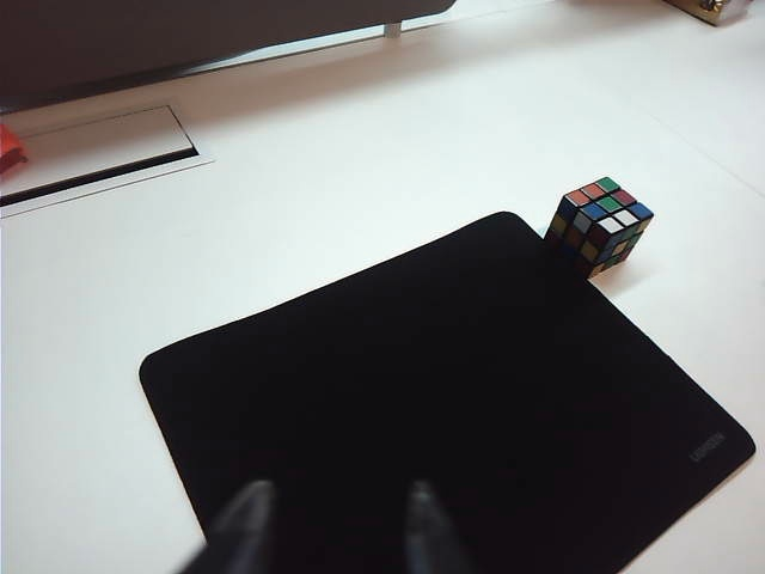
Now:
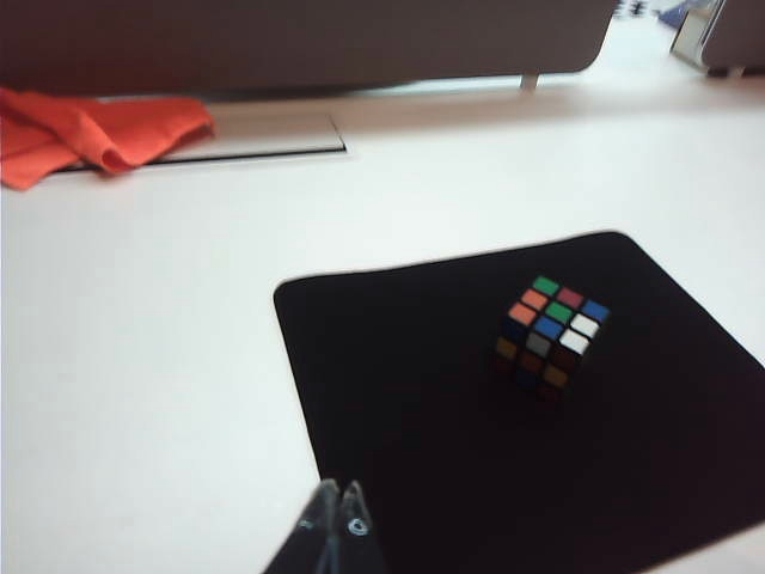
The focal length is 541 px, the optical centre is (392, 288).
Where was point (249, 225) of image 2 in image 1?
[95, 281]
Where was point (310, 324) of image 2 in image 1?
[193, 404]
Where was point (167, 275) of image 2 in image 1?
[6, 375]
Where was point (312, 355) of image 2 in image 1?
[203, 445]
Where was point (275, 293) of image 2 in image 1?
[141, 369]
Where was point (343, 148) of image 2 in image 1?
[194, 150]
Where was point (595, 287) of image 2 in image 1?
[492, 284]
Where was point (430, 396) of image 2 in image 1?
[343, 463]
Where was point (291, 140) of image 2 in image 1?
[127, 149]
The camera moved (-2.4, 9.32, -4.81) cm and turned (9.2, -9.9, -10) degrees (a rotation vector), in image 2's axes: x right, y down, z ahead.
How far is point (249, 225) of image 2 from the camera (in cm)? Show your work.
Match in image 1: (95, 281)
Lens distortion: small
Corrected for the turn = (95, 281) rotated by (-9.2, 9.9, 10) degrees = (204, 325)
Shift in y = 325 - 225 = 100 px
Pixels from centre = 325 - 288 = 37 px
Depth = (focal length * move down - pixels from centre * move ahead) / shift = (541 * 9.32 - 37 * (-4.81)) / 100 = (5042.12 - (-177.97)) / 100 = 5220.09 / 100 = 52.2 cm
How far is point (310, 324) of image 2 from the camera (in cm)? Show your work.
Match in image 1: (193, 404)
Lens distortion: small
Corrected for the turn = (193, 404) rotated by (-9.2, 9.9, 10) degrees = (263, 461)
Shift in y = 461 - 324 = 137 px
Pixels from centre = 461 - 288 = 173 px
Depth = (focal length * move down - pixels from centre * move ahead) / shift = (541 * 9.32 - 173 * (-4.81)) / 137 = (5042.12 - (-832.13)) / 137 = 5874.25 / 137 = 42.9 cm
